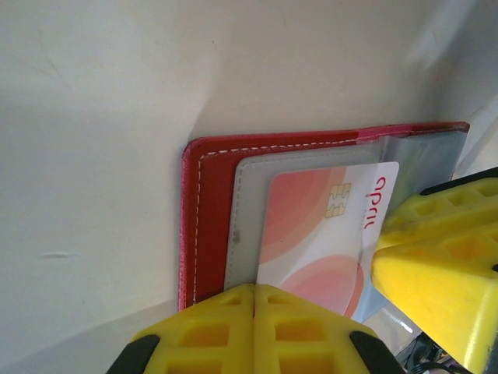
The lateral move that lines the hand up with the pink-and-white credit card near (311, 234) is 0.019 m right.
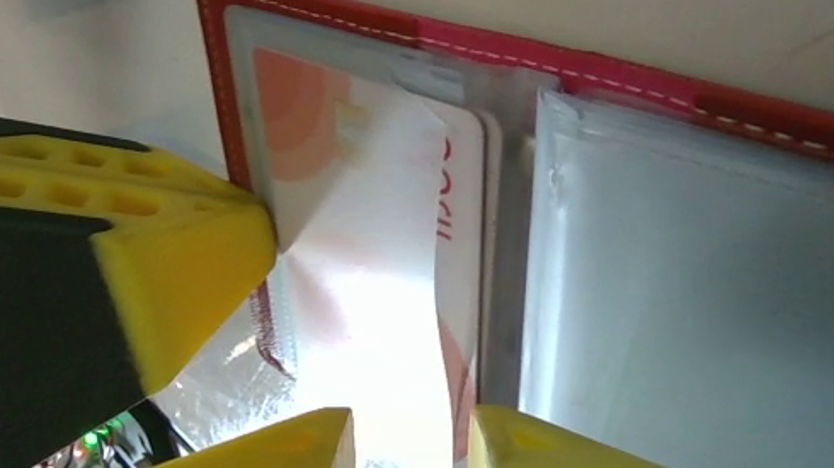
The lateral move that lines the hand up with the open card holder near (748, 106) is 0.036 m right.
